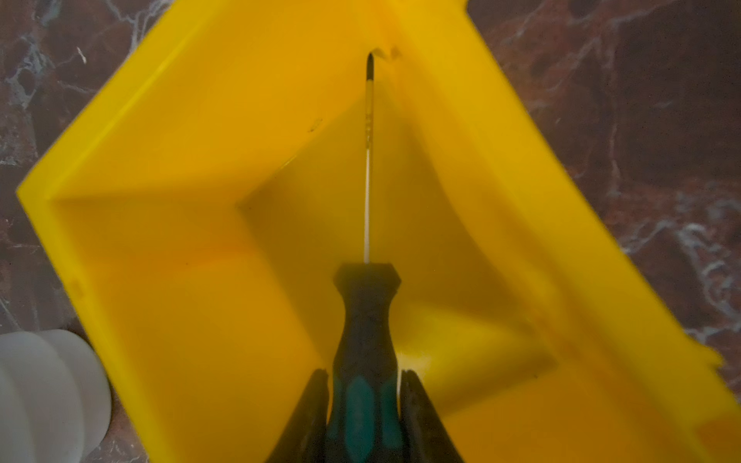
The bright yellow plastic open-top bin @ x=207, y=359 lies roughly 56 mm from the fingertips.
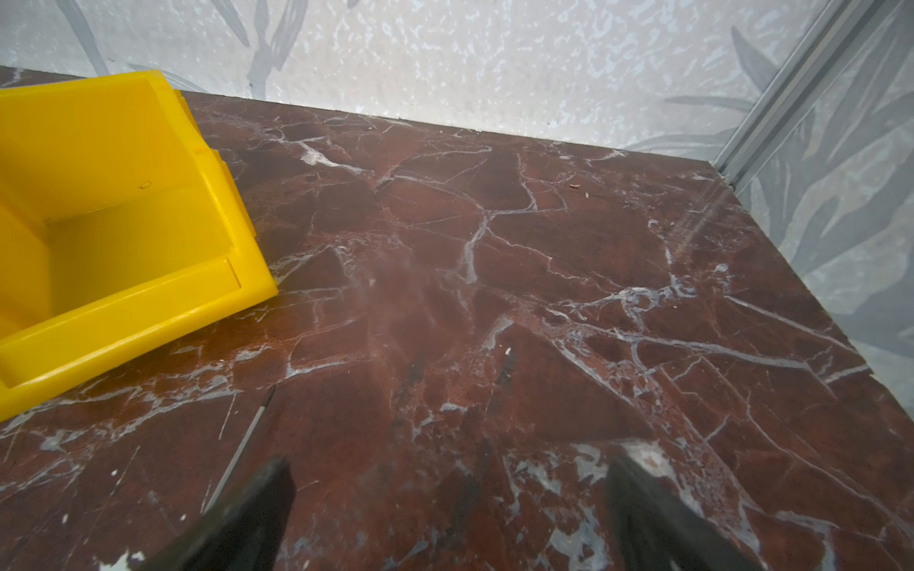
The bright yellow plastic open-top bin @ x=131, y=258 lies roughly 257 mm from the fingertips.
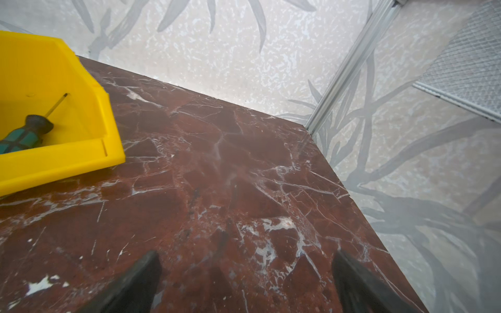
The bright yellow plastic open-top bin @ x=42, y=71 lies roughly 338 mm from the fingertips.
